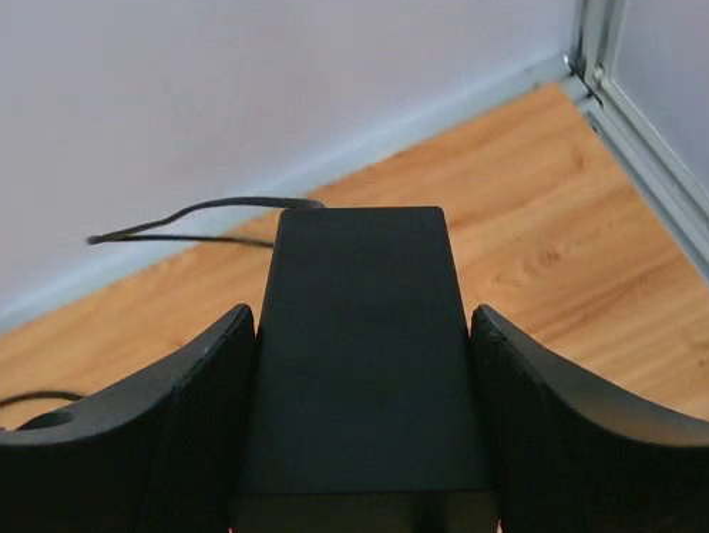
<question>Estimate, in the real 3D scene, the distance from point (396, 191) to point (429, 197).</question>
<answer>Somewhere around 30 millimeters.</answer>
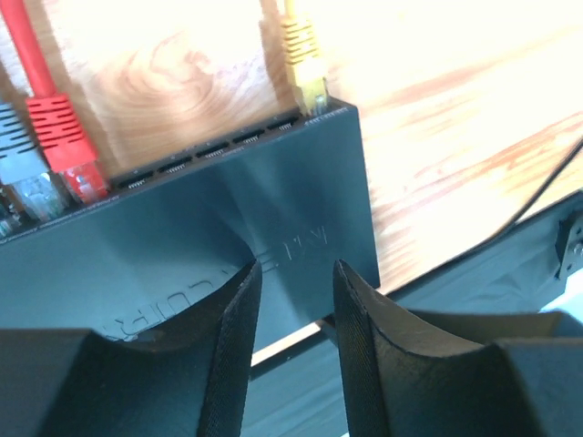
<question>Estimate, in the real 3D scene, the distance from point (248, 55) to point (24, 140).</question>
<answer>Somewhere around 79 millimeters.</answer>
